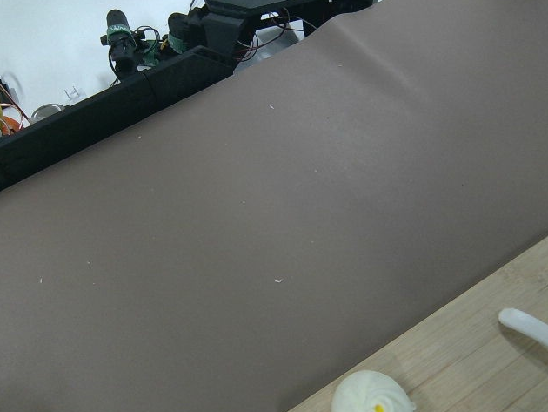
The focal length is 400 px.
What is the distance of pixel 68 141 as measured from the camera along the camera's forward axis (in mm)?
456

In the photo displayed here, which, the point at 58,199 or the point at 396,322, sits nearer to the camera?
the point at 396,322

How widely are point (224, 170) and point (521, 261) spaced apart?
1.005 feet

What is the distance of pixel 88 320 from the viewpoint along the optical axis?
37.4 cm

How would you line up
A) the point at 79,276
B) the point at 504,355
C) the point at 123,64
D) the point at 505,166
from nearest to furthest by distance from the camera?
the point at 504,355 → the point at 79,276 → the point at 505,166 → the point at 123,64

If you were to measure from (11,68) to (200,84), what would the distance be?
0.403m

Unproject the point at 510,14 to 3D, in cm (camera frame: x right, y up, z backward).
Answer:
(32.6, 26.4, -55.7)

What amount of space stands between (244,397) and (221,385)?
0.074ft

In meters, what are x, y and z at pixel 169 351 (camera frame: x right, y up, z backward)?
(-0.093, -0.129, -0.357)

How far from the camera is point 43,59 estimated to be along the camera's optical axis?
27.33 inches

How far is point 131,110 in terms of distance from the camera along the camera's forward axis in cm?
47.8

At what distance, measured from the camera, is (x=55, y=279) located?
396 millimetres

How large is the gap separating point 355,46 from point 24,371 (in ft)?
1.703

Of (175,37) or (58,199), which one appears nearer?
(58,199)

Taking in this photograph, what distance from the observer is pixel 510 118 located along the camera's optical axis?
0.468m

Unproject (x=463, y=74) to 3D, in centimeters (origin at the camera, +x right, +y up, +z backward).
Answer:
(23.6, 16.4, -50.5)

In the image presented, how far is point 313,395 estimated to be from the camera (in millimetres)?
321

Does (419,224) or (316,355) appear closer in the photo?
(316,355)

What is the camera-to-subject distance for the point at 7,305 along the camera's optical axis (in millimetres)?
386

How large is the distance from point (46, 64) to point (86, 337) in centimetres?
53.0

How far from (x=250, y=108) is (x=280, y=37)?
0.208m

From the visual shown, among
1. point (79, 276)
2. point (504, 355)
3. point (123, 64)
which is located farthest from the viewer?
point (123, 64)

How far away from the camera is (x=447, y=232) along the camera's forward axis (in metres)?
0.401
